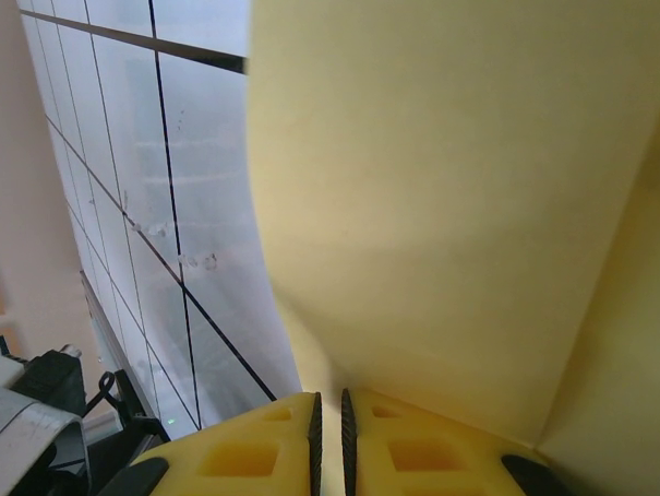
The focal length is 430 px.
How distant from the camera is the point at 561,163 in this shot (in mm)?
49

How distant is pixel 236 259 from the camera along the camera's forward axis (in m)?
0.138

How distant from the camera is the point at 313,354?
98 mm

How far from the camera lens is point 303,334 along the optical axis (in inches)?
3.93

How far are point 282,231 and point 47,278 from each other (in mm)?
615

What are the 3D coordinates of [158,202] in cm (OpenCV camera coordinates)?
(-7.8, -2.0, 19.4)

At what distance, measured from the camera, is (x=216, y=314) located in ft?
0.546

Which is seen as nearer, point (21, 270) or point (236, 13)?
point (236, 13)

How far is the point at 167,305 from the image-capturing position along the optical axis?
0.230 meters

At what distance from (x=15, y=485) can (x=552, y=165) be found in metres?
0.102

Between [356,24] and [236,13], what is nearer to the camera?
[356,24]

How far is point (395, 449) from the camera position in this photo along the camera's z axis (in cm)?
6.7

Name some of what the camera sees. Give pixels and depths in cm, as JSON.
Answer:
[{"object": "sheet", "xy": [445, 205], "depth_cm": 6.1}]

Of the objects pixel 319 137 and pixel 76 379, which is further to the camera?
pixel 76 379

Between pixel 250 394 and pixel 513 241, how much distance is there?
130 mm

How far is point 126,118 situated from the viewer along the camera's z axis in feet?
0.667

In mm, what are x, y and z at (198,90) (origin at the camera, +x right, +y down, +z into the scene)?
(-40, -47, 129)

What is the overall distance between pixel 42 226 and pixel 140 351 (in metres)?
0.315
